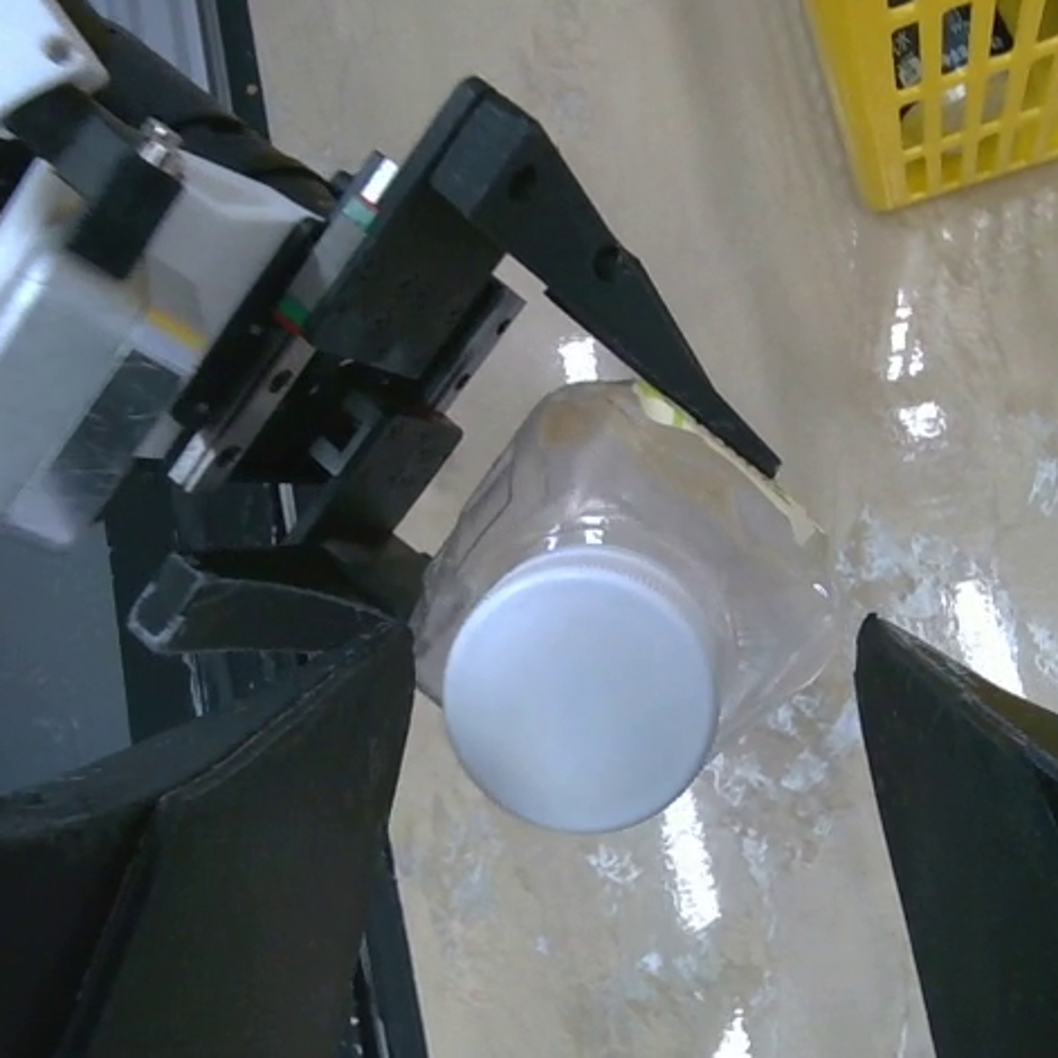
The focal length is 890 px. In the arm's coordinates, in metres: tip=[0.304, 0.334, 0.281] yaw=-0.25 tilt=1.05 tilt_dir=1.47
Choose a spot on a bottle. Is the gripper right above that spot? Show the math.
Bottle: at (625, 603)
Where the gripper would land: (631, 638)
Error right in the image ≈ 0.006 m
Error up in the image ≈ 0.005 m
Image right, in the arm's axes = (cos(yaw), sin(yaw)) = (cos(-0.25), sin(-0.25)) = (0.969, -0.247)
Image up, in the arm's axes = (-sin(yaw), cos(yaw)) = (0.247, 0.969)
Move = error right × image right + error up × image up = 0.006 × (0.969, -0.247) + 0.005 × (0.247, 0.969) = (0.007, 0.003) m
New position = tip + move = (0.304, 0.334) + (0.007, 0.003) = (0.311, 0.337) m
Length of the move = √(0.007² + 0.003²) = 0.008 m
Lined up (within 0.02 m)? 0.008 < 0.02, so yes
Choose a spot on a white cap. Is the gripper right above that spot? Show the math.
White cap: at (580, 681)
Where the gripper would land: (631, 638)
Error right in the image ≈ 0.000 m
Error up in the image ≈ -0.006 m
Image right, in the arm's axes = (cos(yaw), sin(yaw)) = (cos(-0.25), sin(-0.25)) = (0.969, -0.247)
Image up, in the arm's axes = (-sin(yaw), cos(yaw)) = (0.247, 0.969)
Move = error right × image right + error up × image up = 0.000 × (0.969, -0.247) + (-0.006) × (0.247, 0.969) = (-0.001, -0.006) m
New position = tip + move = (0.304, 0.334) + (-0.001, -0.006) = (0.303, 0.328) m
Length of the move = √((-0.001)² + (-0.006)²) = 0.006 m
Lined up (within 0.02 m)? 0.006 < 0.02, so yes
